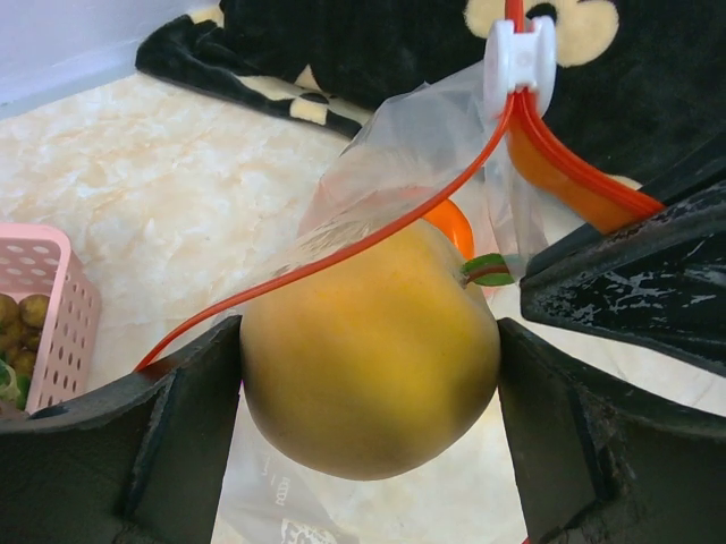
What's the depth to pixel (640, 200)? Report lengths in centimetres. 8.3 centimetres.
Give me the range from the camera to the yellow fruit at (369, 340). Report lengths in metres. 0.104 metres.
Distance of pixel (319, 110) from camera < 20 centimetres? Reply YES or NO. NO.
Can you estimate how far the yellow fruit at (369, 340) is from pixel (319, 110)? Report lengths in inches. 14.8 inches.
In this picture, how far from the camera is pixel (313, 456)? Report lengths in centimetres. 11.3 centimetres.
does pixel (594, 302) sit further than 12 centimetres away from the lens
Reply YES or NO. NO.
